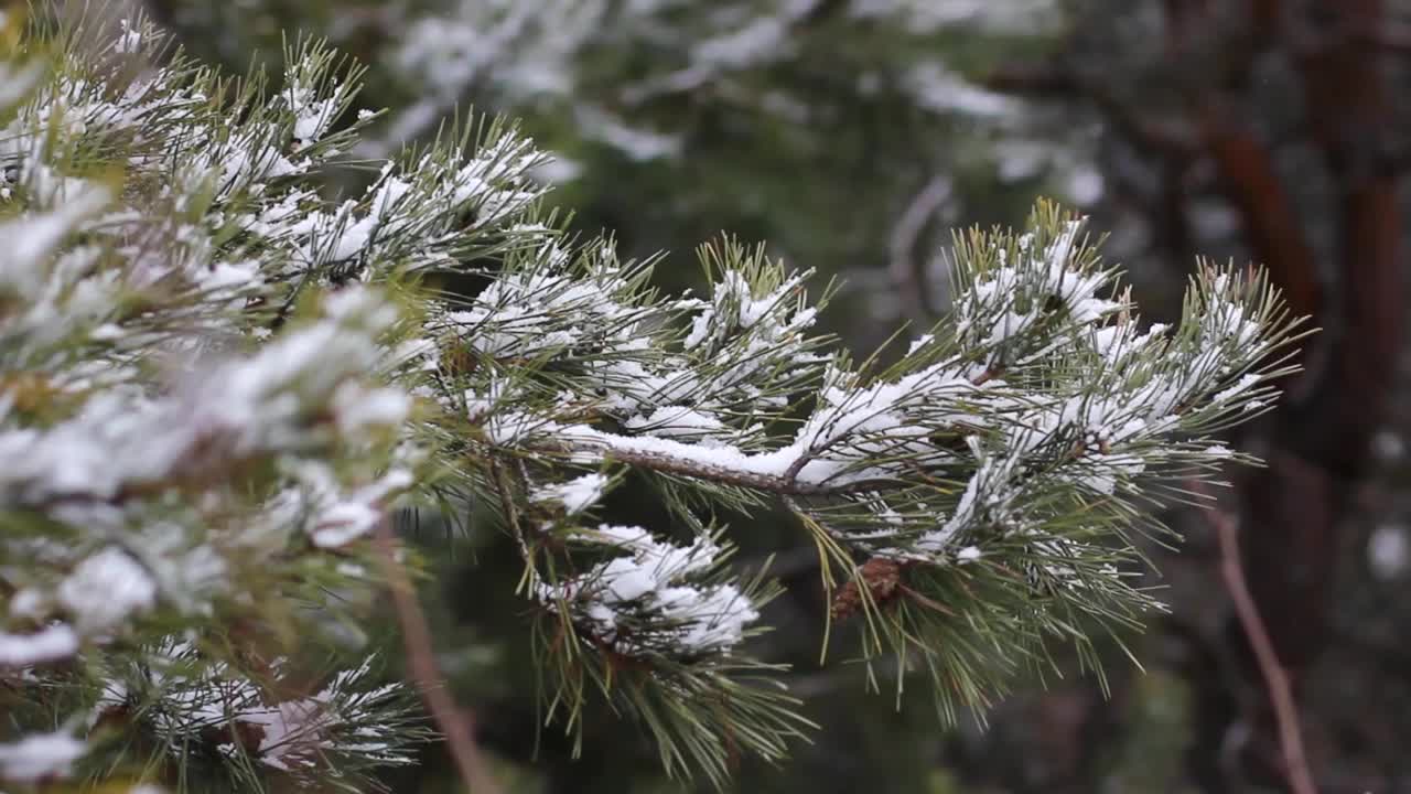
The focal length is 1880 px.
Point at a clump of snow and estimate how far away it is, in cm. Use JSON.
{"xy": [655, 596], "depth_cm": 94.9}
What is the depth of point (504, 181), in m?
1.050
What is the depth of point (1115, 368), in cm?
95.6
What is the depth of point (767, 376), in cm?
105.2
